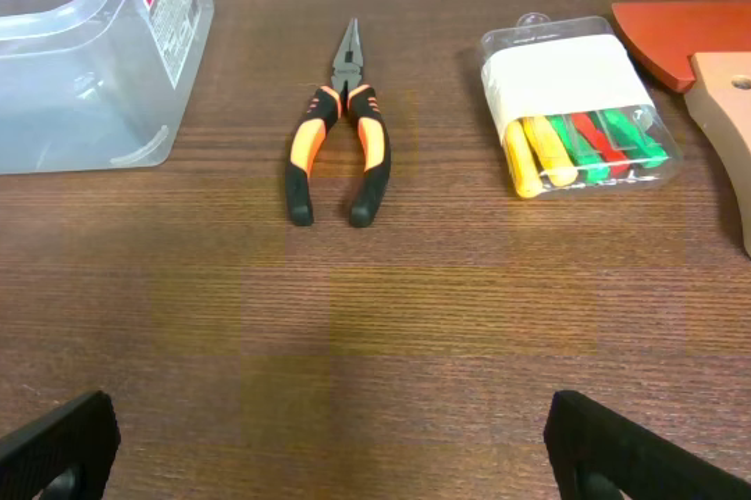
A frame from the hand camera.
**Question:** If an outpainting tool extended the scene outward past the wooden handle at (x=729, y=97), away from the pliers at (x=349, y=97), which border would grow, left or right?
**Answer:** right

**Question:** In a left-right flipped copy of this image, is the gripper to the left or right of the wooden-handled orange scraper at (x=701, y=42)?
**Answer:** right

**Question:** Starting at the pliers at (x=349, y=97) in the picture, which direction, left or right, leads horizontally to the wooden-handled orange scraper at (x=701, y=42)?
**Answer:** right

